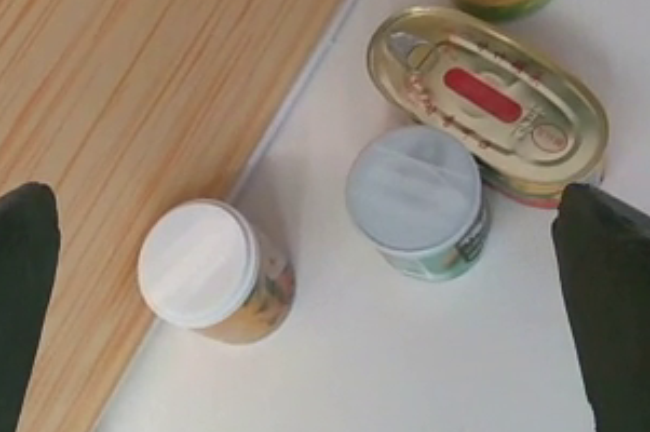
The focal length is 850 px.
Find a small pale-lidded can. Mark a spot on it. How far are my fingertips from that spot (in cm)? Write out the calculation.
Where the fingertips would meet: at (305, 199), depth ≈ 14.9 cm
Small pale-lidded can: at (210, 271), depth ≈ 43.0 cm
Ahead = object depth − fingertip depth = 43.0 − 14.9 = 28.1 cm
Right of the fingertips ≈ -5.2 cm
Down from the fingertips ≈ 6.9 cm
Distance = √(ahead² + right² + down²) = √(28.1² + (-5.2)² + 6.9²) = 29.4 cm
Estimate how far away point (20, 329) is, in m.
0.129
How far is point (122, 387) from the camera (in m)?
0.494
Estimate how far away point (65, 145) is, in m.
0.379
